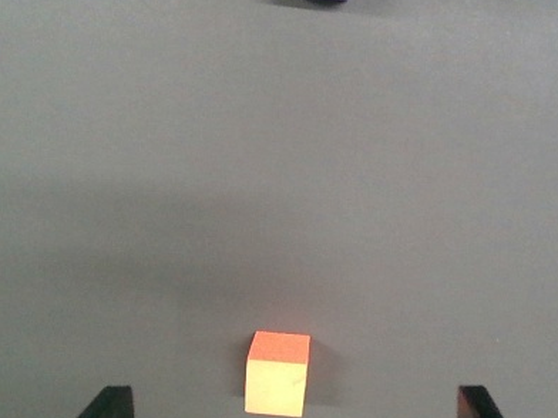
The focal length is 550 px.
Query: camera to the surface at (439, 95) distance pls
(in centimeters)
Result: 52.8
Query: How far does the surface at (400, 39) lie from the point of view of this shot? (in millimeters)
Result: 519
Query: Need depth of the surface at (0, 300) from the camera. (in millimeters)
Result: 637
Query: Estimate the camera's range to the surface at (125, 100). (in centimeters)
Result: 56.4
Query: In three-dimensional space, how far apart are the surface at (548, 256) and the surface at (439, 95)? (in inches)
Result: 8.1
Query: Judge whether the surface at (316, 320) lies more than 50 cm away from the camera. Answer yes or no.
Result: yes
